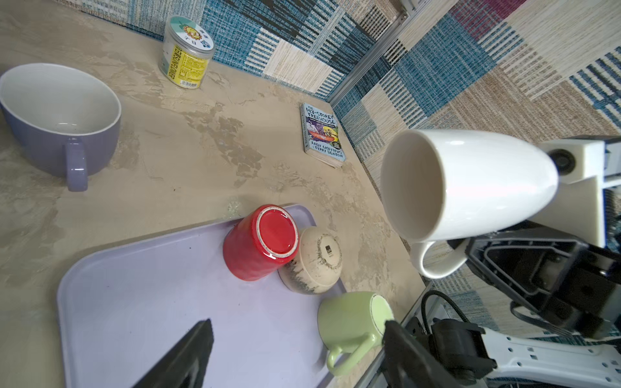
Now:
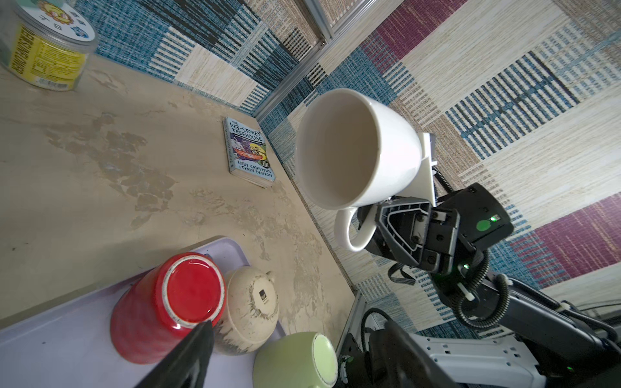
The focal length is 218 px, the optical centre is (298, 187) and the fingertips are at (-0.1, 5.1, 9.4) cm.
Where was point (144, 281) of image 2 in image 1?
[243, 221]
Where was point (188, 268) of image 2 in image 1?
[273, 214]
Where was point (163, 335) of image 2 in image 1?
[257, 257]
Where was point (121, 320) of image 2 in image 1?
[229, 246]
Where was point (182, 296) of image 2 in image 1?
[269, 234]
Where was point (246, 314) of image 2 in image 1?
[314, 260]
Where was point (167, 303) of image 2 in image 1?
[259, 235]
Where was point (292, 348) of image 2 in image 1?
[352, 301]
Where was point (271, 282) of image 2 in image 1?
[336, 242]
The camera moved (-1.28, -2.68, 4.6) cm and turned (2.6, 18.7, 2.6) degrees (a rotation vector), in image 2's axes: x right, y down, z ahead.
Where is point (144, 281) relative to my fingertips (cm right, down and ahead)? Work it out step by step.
Same point in image 1: (243, 221)
Lens distortion: small
With the camera's turn undone = (243, 221) rotated by (-2.6, -18.7, -2.6) degrees = (158, 242)
Disparity in y = 242 − 281 = -39 px
Pixels from centre = 242 − 187 = 55 px
Depth = (focal length × move down − pixels from centre × move ahead) ÷ disparity = (218 × (-2.68) − 55 × 4.6) ÷ (-39) = (-584.24 − 253) ÷ (-39) = -837.24 ÷ (-39) = 21.5 cm
Right of the camera ≈ -15.2 cm
Down from the camera ≈ 8.7 cm
Offset = (right, down, depth) − fingertips = (-15.2, 8.7, 21.5) − (-0.1, 5.1, 9.4) = (-15.1, 3.6, 12.1) cm
Would the fingertips close on that exact spot? no
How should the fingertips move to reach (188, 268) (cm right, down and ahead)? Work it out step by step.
Same point in image 1: (273, 214)
Lens distortion: small, but non-square pixels can throw off triangulation
Depth by eye ≈ 23.8 cm
Right of the camera ≈ -12.0 cm
Down from the camera ≈ 8.3 cm
Offset = (right, down, depth) − fingertips = (-12.0, 8.3, 23.8) − (-0.1, 5.1, 9.4) = (-11.9, 3.2, 14.4) cm
Would the fingertips close on that exact spot? no
